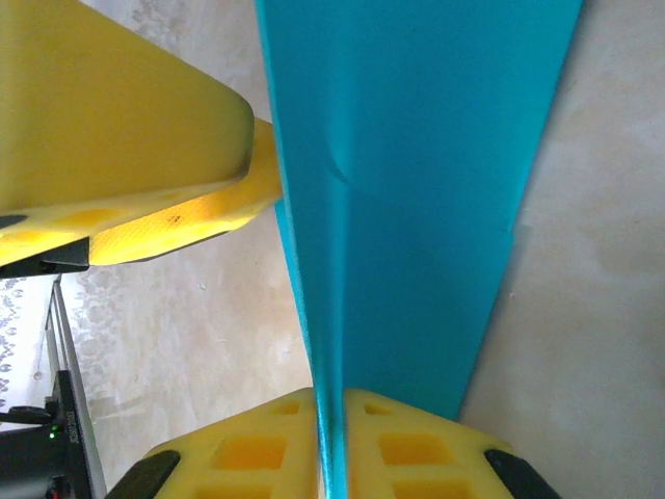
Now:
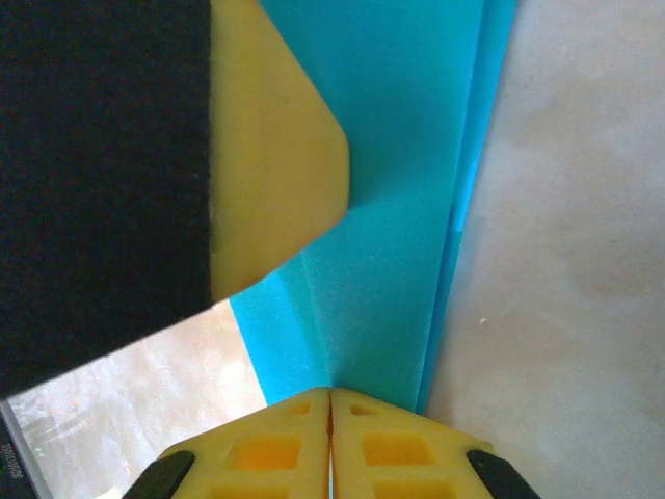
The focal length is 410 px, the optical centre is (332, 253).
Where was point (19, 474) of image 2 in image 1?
[76, 440]
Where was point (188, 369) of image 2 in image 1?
[242, 342]
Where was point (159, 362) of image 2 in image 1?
[217, 335]
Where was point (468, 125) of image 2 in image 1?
[514, 121]
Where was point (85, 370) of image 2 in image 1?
[151, 341]
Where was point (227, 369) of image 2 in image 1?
[276, 342]
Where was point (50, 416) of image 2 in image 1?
[113, 386]
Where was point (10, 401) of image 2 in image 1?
[82, 372]
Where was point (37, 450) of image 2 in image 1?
[96, 418]
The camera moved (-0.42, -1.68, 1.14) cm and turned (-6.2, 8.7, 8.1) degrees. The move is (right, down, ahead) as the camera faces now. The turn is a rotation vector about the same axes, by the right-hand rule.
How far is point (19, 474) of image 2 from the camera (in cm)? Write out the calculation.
Same point in image 1: (76, 440)
Lens distortion: small
With the camera's turn undone = (76, 440) rotated by (6.2, -8.7, -8.1) degrees = (25, 446)
Parallax in y = 446 - 474 = -28 px
Pixels from centre = 446 - 253 = 193 px
Depth = (focal length × move down - pixels from centre × move ahead) / parallax = (410 × (-1.68) - 193 × 1.14) / (-28) = (-688.8 - 220.02) / (-28) = -908.82 / (-28) = 32.5 cm
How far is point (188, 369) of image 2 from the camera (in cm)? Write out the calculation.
Same point in image 1: (242, 342)
Lens distortion: small
With the camera's turn undone = (242, 342) rotated by (6.2, -8.7, -8.1) degrees = (188, 316)
Parallax in y = 316 - 369 = -53 px
Pixels from centre = 316 - 253 = 63 px
Depth = (focal length × move down - pixels from centre × move ahead) / parallax = (410 × (-1.68) - 63 × 1.14) / (-53) = (-688.8 - 71.82) / (-53) = -760.62 / (-53) = 14.4 cm
